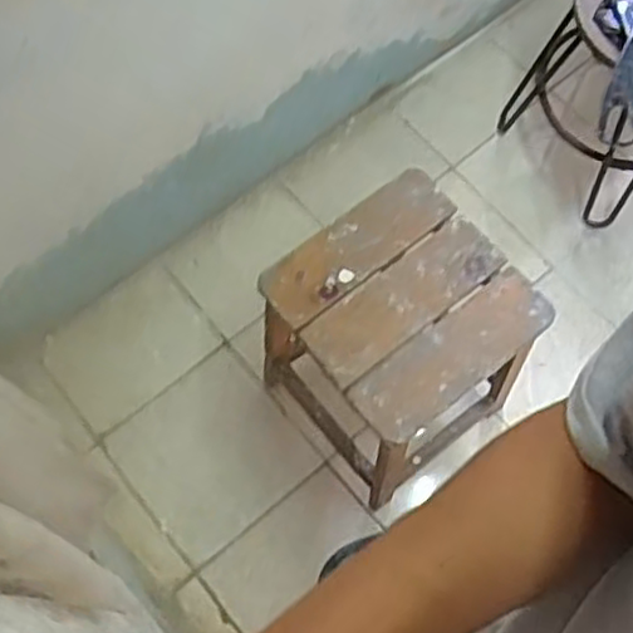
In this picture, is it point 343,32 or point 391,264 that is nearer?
point 391,264

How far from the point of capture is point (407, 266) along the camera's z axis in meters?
1.169

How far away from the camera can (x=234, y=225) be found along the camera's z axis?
1735 mm

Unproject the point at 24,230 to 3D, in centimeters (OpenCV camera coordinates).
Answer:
(-49.4, -14.8, 144.2)

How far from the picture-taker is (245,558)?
1.528m

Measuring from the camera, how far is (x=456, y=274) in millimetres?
1175

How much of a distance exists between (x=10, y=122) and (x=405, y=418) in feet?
2.465

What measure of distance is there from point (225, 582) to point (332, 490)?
244 mm

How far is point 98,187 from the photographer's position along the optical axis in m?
1.462

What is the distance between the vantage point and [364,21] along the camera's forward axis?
1560 millimetres

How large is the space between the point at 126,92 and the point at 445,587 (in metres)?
1.104

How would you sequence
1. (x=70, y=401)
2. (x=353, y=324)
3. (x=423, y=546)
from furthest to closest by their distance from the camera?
(x=70, y=401)
(x=353, y=324)
(x=423, y=546)

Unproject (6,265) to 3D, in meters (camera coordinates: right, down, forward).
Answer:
(-0.528, -0.089, 1.458)

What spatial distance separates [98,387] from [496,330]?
35.36 inches

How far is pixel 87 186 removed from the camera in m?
1.445

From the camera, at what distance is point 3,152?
52.28 inches

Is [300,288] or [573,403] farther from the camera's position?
[300,288]

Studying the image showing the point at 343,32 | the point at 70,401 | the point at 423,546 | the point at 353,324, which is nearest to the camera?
the point at 423,546

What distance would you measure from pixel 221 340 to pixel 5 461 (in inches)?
37.53

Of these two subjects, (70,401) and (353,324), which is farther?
(70,401)

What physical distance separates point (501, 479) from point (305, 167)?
142.3cm

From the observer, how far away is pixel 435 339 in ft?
3.697

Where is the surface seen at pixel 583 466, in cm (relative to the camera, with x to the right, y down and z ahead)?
(12.7, 7.1, 41.1)
